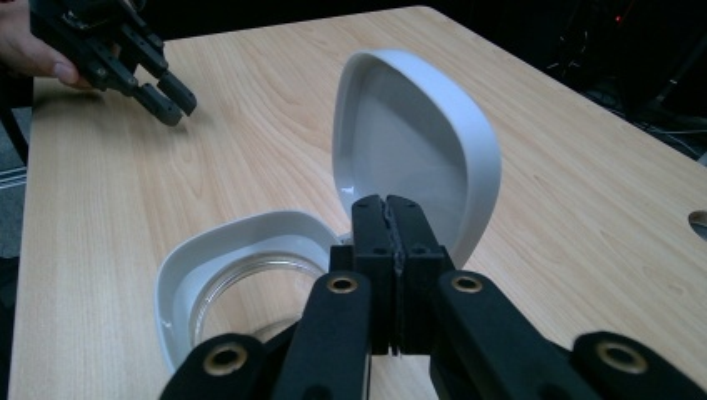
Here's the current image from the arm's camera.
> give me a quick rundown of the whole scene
A black gripper reaches over a light wood-grain table toward two pale grey-white rounded pieces, one tilted upright and one lying flat with a clear round part in it. At the top left, a hand is next to a second black gripper. The background past the table is mostly dark.
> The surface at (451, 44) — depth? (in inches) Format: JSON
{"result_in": 22.0}
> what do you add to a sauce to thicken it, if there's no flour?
Cornstarch slurry.
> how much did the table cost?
Can't tell from a photo.
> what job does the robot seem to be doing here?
It looks like the gripper is handling a pale, shallow dish-like piece, maybe opening or closing a container.
